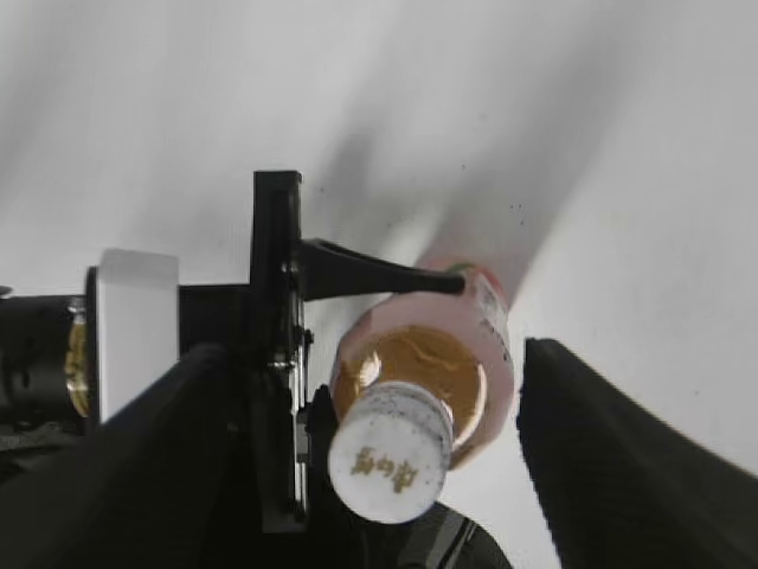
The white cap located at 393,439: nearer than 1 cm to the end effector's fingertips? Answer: No
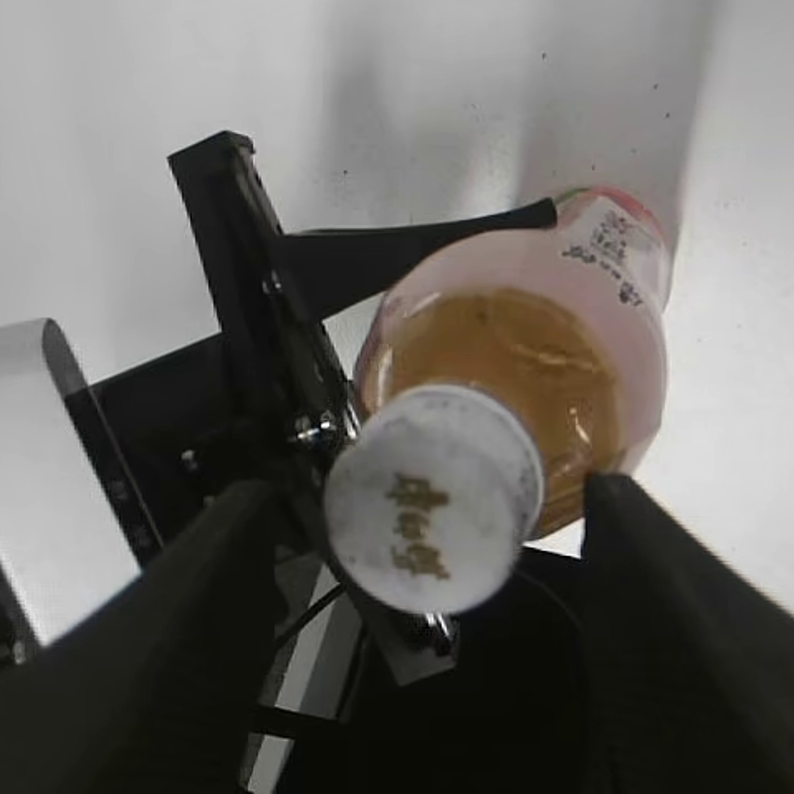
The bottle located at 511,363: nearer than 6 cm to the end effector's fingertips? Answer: Yes
